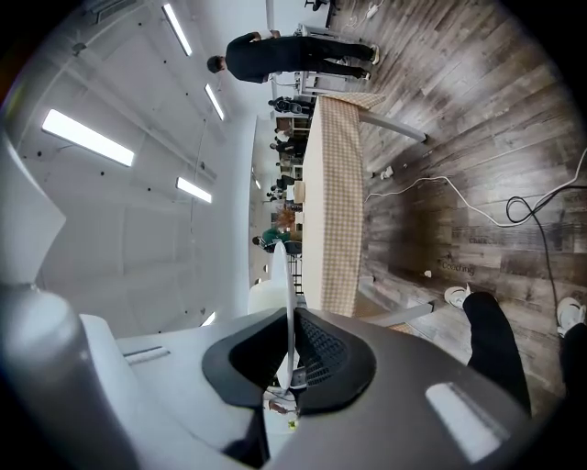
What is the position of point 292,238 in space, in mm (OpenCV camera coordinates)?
(-28, 9, 2748)

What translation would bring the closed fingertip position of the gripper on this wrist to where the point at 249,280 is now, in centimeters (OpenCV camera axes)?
(-143.6, 136.1, 426.4)

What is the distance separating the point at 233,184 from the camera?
4.185 m

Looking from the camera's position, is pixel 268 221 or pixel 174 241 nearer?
pixel 174 241

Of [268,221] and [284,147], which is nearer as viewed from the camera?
[284,147]

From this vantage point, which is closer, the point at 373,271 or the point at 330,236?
the point at 330,236

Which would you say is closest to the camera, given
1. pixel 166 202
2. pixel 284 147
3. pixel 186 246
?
pixel 166 202

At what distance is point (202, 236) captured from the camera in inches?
156.02

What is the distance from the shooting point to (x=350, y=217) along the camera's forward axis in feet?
1.713

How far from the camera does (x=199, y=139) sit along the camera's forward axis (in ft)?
9.751

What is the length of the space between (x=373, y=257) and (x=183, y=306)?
4445 millimetres

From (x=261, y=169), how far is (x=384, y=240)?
5309 millimetres

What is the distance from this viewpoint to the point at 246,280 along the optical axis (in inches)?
169.94

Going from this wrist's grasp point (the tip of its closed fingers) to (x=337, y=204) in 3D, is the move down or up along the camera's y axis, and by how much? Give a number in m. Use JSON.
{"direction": "up", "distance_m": 0.186}

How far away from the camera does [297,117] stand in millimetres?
4333

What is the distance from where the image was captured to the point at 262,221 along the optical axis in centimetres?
545.5

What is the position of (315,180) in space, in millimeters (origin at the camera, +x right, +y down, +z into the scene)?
(114, -290, 665)

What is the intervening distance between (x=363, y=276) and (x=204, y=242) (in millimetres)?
4636

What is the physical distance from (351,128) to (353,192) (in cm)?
32.1

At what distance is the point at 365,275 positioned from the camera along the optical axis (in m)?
1.445

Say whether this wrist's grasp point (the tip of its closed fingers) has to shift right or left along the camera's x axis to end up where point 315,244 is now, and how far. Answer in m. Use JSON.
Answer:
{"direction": "right", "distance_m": 0.118}

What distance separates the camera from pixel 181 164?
2640 mm

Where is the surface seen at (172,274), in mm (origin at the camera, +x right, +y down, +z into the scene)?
(-2947, 885, 2699)

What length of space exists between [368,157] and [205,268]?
509.8 cm

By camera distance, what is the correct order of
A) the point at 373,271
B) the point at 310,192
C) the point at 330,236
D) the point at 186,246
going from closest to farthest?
the point at 330,236 → the point at 310,192 → the point at 373,271 → the point at 186,246

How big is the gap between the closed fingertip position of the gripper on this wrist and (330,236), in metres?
0.451

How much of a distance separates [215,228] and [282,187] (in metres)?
2.529
